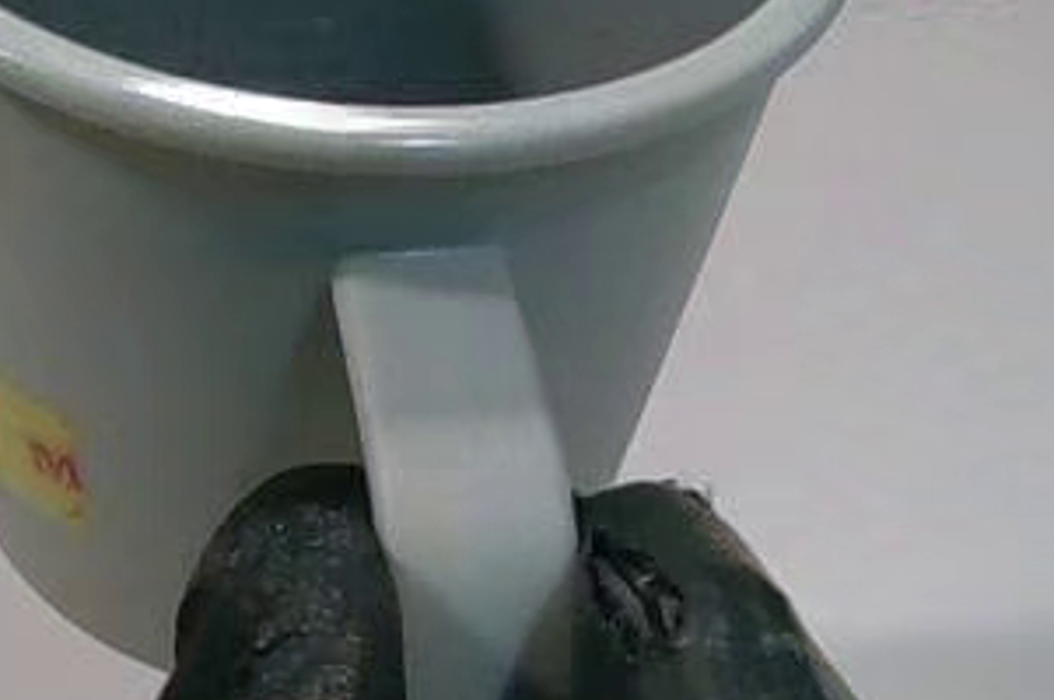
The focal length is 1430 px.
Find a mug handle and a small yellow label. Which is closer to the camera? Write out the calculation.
Mug handle: pixel (453, 411), depth ≈ 8.5 cm
Small yellow label: pixel (15, 439), depth ≈ 12.5 cm
Depths: 8.5 < 12.5
Closer to the camera: mug handle
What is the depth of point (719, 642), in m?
0.071
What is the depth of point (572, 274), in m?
0.102
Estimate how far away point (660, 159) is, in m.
0.097
